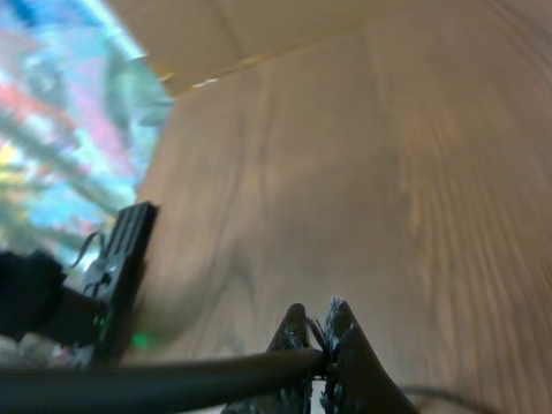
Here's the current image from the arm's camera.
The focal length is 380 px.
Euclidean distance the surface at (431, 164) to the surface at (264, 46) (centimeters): 51.7
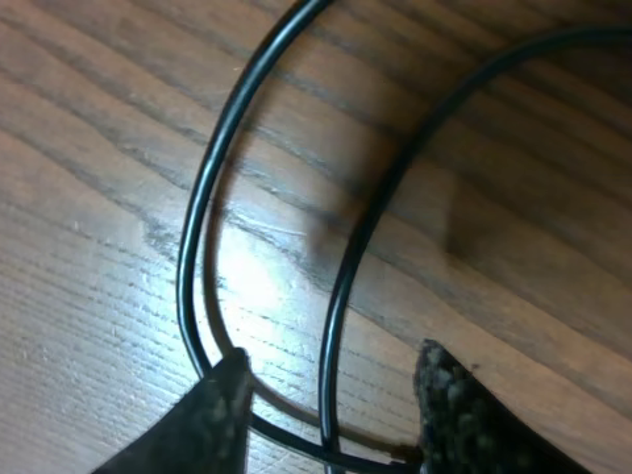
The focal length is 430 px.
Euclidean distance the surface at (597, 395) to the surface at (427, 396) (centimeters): 7.5
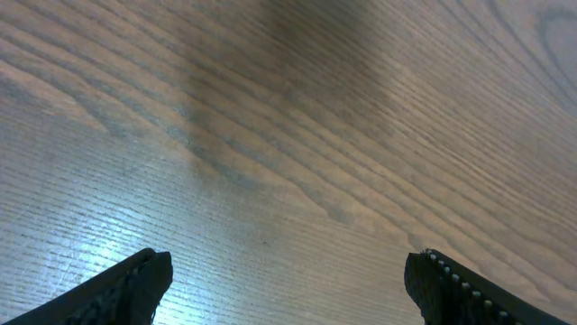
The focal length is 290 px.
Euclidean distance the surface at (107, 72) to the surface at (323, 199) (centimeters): 16.6
